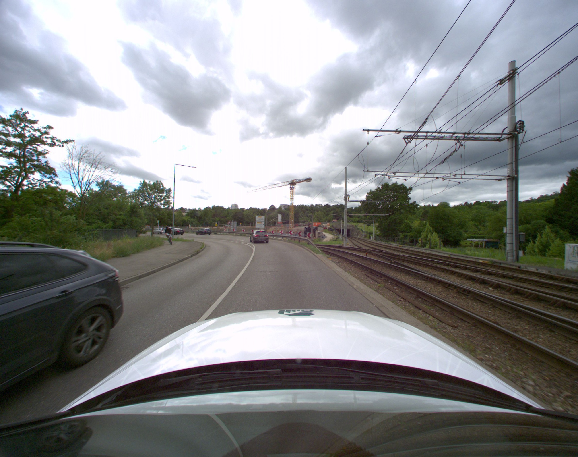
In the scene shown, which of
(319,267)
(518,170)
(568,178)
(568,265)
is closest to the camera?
(319,267)

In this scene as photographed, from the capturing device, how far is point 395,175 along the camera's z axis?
11564 millimetres

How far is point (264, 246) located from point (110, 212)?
55.5 ft

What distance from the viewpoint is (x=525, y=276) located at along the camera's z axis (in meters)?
8.63

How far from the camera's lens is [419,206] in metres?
72.4

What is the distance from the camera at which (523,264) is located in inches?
436

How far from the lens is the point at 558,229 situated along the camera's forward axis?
42748 millimetres

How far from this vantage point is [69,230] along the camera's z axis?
393 inches

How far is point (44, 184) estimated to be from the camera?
21.6 meters

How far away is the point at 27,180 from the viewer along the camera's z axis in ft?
59.9

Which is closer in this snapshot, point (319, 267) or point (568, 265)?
point (319, 267)

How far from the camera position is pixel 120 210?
25.2m

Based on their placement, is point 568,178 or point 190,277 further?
point 568,178

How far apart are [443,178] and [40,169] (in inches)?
1342

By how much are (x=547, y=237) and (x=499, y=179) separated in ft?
125

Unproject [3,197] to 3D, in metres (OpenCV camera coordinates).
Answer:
(-27.11, -2.77, 20.25)

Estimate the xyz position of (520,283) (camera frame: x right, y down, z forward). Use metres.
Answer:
(7.51, 1.84, 7.14)

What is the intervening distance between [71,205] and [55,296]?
3152 cm

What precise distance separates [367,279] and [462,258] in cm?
1205

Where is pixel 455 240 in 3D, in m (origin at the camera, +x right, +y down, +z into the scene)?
(49.95, 4.14, 66.58)

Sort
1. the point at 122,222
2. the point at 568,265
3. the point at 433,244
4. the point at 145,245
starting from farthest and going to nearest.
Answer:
1. the point at 433,244
2. the point at 122,222
3. the point at 145,245
4. the point at 568,265

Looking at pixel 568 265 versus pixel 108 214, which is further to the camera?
pixel 108 214

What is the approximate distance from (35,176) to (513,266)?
35373 mm
